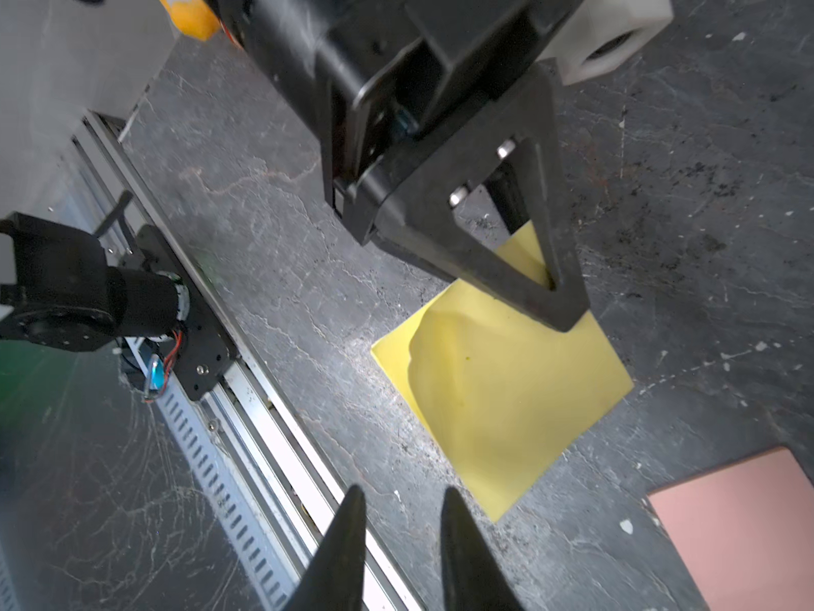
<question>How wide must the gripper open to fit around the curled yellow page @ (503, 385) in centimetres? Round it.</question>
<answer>8 cm.</answer>
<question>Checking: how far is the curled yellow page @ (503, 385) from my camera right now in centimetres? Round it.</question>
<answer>13 cm.</answer>
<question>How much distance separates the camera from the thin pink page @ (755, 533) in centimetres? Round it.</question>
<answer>20 cm.</answer>
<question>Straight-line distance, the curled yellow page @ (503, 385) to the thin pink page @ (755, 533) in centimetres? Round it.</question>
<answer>20 cm.</answer>
